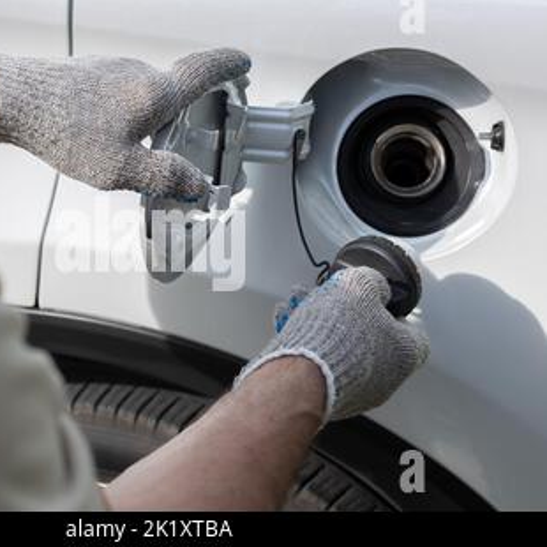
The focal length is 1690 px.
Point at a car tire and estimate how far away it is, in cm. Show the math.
Location: (164, 417)
Edge pixels: (69, 403), (390, 509)
Size in pixels = sqrt((390 - 69)**2 + (509 - 403)**2) = 338 px
Real size ~ 27.5 cm
Depth = focal length * real size / size in pixels = 1690 * 27.5 / 338 = 137.5 cm
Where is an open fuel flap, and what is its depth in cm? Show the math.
Location: (223, 164)
Edge pixels: (147, 265), (286, 103)
Size in pixels = sqrt((286 - 147)**2 + (265 - 103)**2) = 213 px
Real size ~ 16.1 cm
Depth = focal length * real size / size in pixels = 1690 * 16.1 / 213 = 127.7 cm
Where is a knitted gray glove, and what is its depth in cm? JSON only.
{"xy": [101, 113], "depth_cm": 122.3}
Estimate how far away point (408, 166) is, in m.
1.293
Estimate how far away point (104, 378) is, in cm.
143.2
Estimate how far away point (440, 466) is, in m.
1.292
